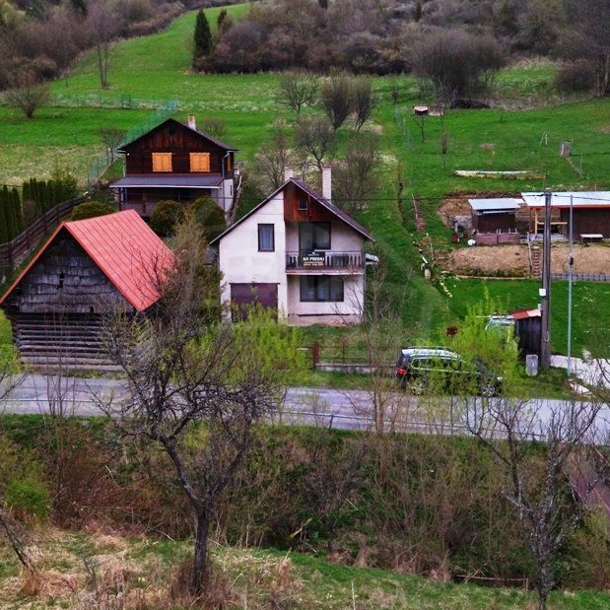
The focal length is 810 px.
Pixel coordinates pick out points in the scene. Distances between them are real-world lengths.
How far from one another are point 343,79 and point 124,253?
1379 inches

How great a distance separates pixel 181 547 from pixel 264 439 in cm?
478

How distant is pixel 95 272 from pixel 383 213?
1986 centimetres

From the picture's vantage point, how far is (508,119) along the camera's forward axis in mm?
63248

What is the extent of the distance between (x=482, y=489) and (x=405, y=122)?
4718 cm

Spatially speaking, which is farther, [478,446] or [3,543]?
[478,446]

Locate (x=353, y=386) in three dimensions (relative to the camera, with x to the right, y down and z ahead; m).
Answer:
(1.52, 2.58, 25.88)

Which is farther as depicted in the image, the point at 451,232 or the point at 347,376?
the point at 451,232

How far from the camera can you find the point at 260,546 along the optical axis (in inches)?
782

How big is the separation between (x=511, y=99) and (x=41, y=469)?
2393 inches

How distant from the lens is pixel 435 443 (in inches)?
830

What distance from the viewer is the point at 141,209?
147 ft

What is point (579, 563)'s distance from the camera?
1907 cm

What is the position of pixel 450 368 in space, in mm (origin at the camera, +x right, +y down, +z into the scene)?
(3964, 1711, 22316)

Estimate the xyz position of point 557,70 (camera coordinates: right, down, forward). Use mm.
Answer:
(23321, -21691, 75171)

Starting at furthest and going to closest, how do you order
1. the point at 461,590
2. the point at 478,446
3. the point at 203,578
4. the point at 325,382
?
the point at 325,382 > the point at 478,446 > the point at 461,590 > the point at 203,578

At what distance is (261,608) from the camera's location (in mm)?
13638

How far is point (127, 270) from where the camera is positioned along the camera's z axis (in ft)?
91.8

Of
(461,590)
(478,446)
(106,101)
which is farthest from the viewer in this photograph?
(106,101)

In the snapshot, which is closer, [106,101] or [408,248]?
[408,248]

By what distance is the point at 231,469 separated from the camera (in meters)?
13.5

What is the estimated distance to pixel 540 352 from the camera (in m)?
27.6

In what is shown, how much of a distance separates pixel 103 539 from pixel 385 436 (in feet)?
25.4
